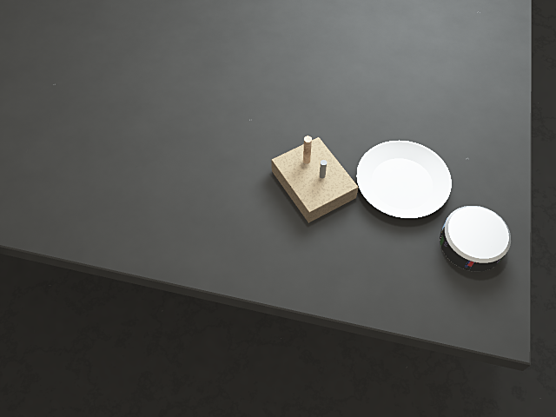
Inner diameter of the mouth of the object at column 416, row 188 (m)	0.129 m
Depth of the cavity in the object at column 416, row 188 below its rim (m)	0.014 m
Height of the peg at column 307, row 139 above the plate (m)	0.049 m
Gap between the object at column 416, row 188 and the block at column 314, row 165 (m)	0.005 m
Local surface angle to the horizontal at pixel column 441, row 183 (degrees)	34 deg
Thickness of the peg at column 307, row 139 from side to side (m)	0.011 m
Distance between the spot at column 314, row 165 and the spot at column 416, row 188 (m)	0.151 m
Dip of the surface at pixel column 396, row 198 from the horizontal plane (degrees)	0 deg
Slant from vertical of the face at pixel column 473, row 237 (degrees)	90 deg
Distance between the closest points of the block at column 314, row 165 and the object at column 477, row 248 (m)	0.124 m
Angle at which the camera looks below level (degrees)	59 deg
